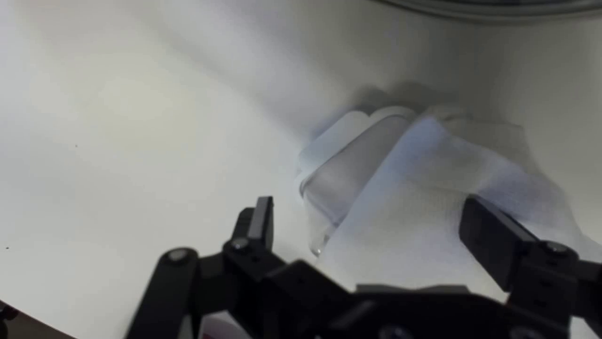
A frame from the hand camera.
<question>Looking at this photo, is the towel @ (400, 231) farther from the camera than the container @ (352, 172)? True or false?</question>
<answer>false</answer>
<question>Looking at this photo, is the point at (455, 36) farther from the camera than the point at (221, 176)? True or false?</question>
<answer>false</answer>
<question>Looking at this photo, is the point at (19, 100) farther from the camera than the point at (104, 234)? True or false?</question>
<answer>false</answer>
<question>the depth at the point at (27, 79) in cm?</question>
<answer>23.6 cm</answer>
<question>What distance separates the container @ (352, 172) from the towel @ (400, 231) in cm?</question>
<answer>7.3 cm</answer>
